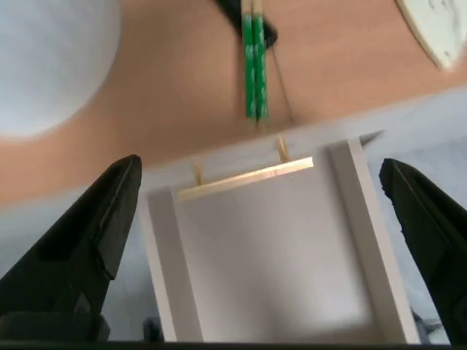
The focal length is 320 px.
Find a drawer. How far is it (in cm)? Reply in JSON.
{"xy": [274, 271], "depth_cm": 59.3}
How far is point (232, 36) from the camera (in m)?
0.223
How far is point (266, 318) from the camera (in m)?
0.585
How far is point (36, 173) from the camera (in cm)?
22.3
